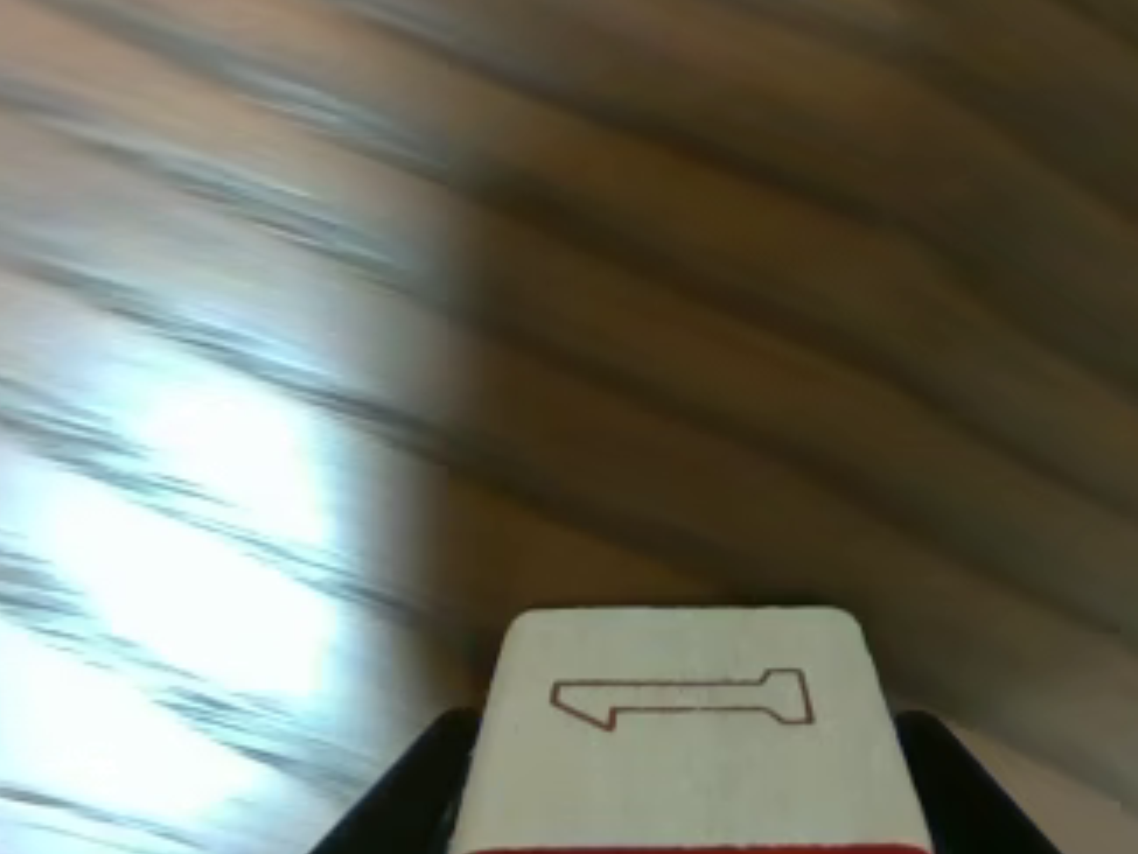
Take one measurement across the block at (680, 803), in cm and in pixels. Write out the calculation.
True span ≈ 3.0 cm
Opposite edges: (463, 803), (915, 803)
Span in the image = 915 - 463 = 452 px
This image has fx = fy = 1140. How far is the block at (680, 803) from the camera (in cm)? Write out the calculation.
Depth = focal length * true span / span in the image = 1140 * 3.0 / 452 = 7.6 cm
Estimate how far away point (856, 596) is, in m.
0.099
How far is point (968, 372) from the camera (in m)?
0.094
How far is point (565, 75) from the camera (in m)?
0.086
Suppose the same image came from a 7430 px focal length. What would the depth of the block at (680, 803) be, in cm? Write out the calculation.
Depth = focal length * true span / span in the image = 7430 * 3.0 / 452 = 49.3 cm
